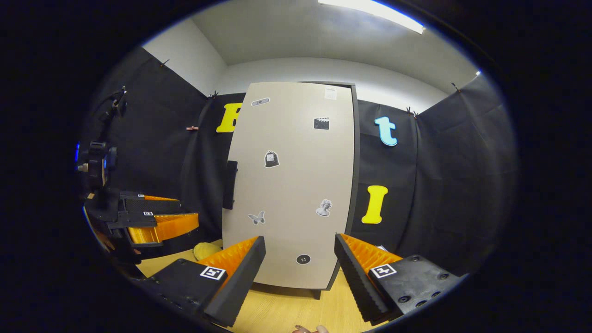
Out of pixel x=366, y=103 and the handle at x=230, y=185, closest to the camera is the handle at x=230, y=185.
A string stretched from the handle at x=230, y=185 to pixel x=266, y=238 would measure 8.3 inches.
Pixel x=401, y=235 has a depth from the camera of 31.4 inches.
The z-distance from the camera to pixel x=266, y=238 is 15.1 inches.
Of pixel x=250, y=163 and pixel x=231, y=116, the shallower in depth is pixel x=250, y=163.
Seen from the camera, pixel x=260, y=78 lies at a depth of 50.8 inches.
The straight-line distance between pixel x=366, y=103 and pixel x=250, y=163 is 42.5 inches.
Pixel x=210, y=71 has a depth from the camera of 45.3 inches.
